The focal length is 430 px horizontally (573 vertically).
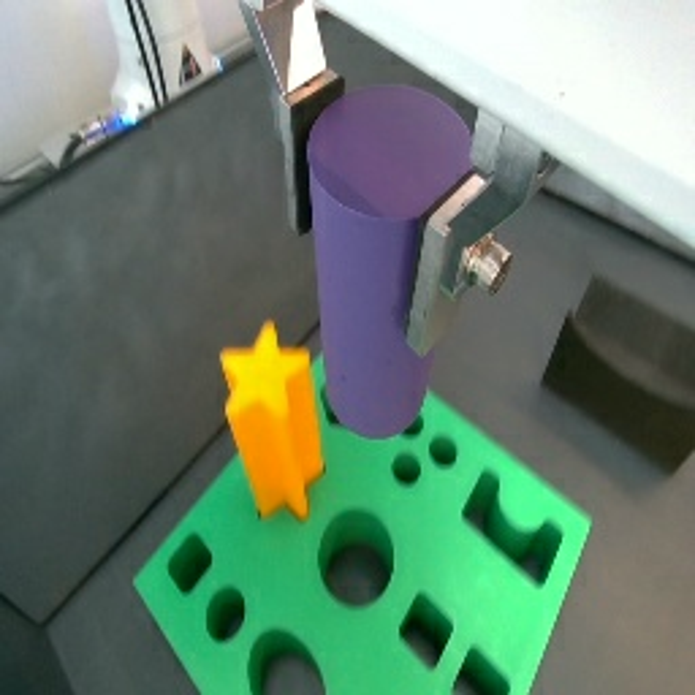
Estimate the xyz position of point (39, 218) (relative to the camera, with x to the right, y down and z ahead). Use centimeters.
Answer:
(-23.7, -7.8, 33.2)

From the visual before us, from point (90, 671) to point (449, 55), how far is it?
381 mm

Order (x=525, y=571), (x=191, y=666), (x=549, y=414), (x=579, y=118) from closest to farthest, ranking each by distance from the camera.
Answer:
(x=579, y=118)
(x=191, y=666)
(x=525, y=571)
(x=549, y=414)

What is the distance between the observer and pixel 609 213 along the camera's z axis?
0.520 metres

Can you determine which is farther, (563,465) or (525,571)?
(563,465)

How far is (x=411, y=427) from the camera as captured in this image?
36.9cm

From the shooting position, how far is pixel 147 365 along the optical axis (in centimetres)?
37.3

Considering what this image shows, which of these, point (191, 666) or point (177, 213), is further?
point (177, 213)

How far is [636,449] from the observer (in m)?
0.376

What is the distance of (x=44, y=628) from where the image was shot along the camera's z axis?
1.077 ft

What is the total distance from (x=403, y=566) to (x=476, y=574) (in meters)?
0.049

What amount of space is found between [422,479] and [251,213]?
256mm

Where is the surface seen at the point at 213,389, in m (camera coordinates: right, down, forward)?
(-0.120, 0.028, 0.404)

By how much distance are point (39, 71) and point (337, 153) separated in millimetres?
849

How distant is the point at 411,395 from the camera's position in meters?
0.183

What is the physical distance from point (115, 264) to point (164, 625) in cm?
22.2

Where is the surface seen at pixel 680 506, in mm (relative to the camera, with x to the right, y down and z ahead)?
(283, 97, 350)

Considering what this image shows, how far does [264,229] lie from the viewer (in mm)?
435

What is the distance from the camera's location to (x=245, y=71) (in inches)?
16.89

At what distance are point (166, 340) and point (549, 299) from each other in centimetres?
40.2

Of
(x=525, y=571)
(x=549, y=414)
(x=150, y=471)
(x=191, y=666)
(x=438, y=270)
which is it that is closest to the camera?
(x=438, y=270)

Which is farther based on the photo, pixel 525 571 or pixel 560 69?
pixel 525 571

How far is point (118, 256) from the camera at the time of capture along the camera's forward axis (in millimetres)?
363
